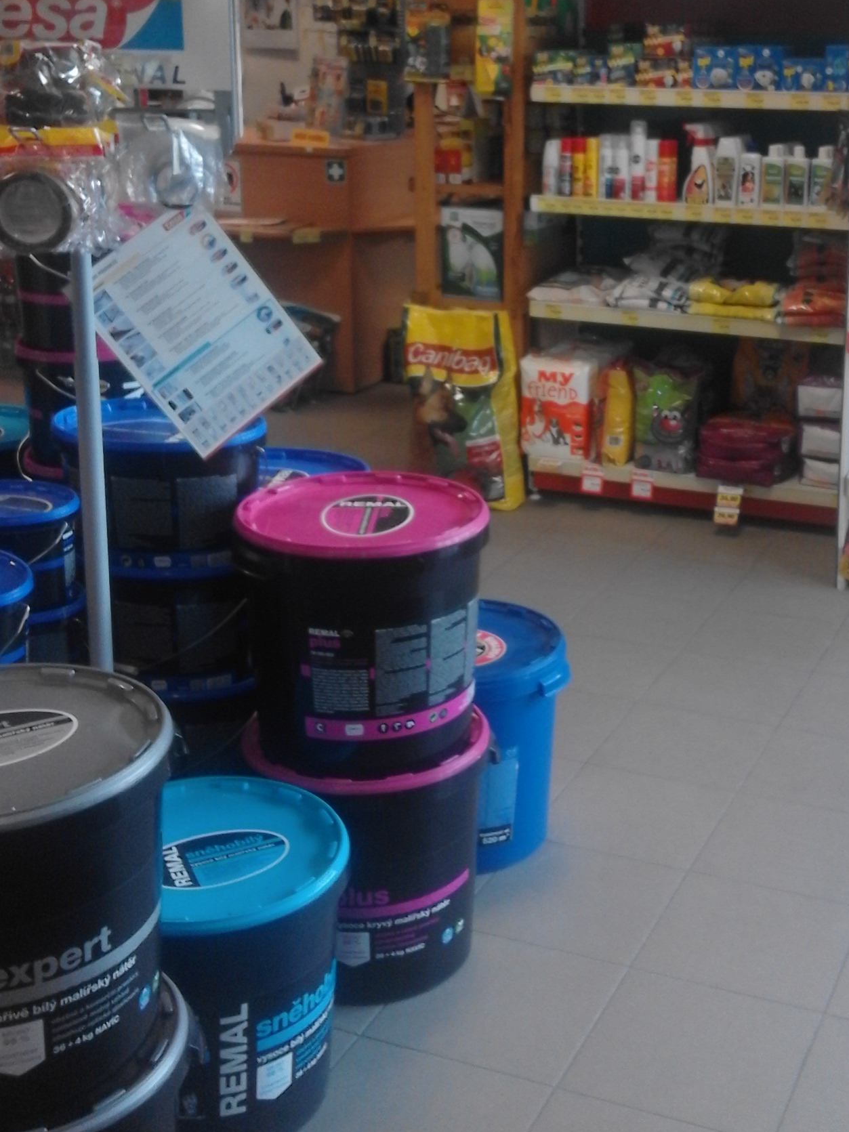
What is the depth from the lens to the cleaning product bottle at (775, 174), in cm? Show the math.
Opposite edges: (775, 143), (771, 206)
Physical size across the line of sight ≈ 16.6 cm
Size in pixels = √((775 − 771)² + (206 − 143)²) = 63 px
Focal length ≈ 1450 px
Depth = focal length × physical size / size in pixels = 1450 × 16.6 / 63 = 382.1 cm
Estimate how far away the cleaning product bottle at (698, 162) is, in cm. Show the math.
Opposite edges: (699, 122), (698, 204)
Physical size across the line of sight ≈ 22.2 cm
Size in pixels = √((699 − 698)² + (204 − 122)²) = 82 px
Depth = focal length × physical size / size in pixels = 1450 × 22.2 / 82 = 392.6 cm
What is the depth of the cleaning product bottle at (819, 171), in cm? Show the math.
Opposite edges: (823, 145), (819, 206)
Physical size across the line of sight ≈ 16.1 cm
Size in pixels = √((823 − 819)² + (206 − 145)²) = 61 px
Depth = focal length × physical size / size in pixels = 1450 × 16.1 / 61 = 382.7 cm
